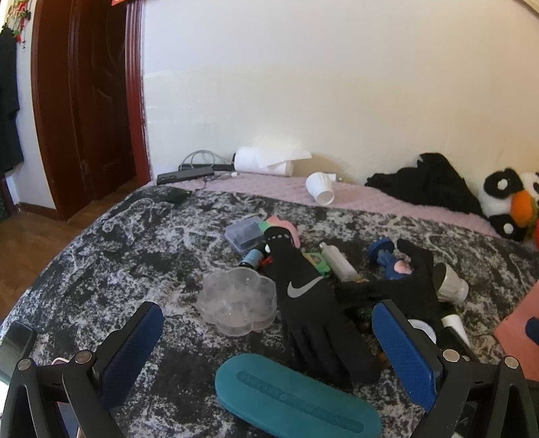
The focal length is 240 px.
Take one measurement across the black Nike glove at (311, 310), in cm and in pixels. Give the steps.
True size: about 6.1 cm
Edge pixels: (284, 328), (334, 296)
Apparent size = sqrt((334 - 284)^2 + (328 - 296)^2) = 59 px
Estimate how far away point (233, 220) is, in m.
0.453
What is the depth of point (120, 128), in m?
1.420
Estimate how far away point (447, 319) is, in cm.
22.1
